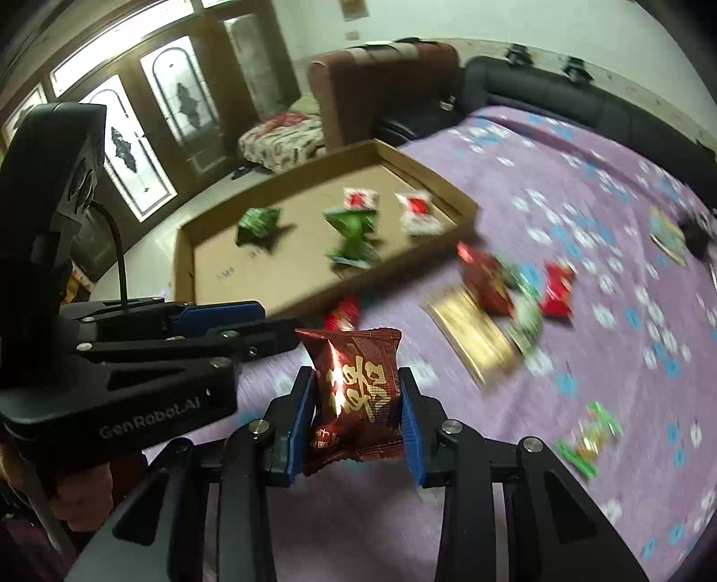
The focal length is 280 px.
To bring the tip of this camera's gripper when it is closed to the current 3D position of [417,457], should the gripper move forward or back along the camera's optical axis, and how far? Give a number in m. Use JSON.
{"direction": "back", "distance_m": 0.064}

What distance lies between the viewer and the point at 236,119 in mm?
2275

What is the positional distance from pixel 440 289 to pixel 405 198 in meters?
0.116

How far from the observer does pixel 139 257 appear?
201.9cm

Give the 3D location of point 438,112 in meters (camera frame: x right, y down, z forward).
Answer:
(0.437, -1.002, 1.151)

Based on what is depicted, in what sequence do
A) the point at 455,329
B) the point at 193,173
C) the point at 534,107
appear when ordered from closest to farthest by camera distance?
the point at 455,329, the point at 534,107, the point at 193,173

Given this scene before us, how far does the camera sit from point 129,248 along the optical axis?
2.187 metres

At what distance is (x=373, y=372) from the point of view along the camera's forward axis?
0.336 feet

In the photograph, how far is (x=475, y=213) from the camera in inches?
8.96

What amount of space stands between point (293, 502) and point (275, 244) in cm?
24.8

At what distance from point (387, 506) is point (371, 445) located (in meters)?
0.086

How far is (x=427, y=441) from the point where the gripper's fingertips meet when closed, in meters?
0.063

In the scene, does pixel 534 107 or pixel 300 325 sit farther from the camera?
pixel 534 107

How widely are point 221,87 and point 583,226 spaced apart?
124.25 inches

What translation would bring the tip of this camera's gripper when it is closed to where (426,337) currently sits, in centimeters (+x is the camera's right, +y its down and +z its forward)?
(5.3, -0.9, 7.7)

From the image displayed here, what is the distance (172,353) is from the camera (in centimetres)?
7.9

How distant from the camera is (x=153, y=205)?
2.195 m

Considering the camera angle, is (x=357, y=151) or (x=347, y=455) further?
(x=357, y=151)

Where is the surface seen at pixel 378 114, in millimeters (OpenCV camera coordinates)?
(115, -956, 1162)

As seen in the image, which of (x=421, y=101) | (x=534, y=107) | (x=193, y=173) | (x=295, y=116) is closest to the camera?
(x=534, y=107)

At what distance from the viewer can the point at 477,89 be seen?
1036 mm

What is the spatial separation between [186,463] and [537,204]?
0.382 meters

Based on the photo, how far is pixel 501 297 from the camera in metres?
0.195

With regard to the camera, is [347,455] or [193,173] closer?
[347,455]

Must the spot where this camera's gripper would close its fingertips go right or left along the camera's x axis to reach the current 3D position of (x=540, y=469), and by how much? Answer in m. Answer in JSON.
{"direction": "right", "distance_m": 0.047}

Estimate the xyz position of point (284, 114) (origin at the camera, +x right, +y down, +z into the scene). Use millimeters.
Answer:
(-653, -1720, 2041)

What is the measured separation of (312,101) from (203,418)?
264.4cm
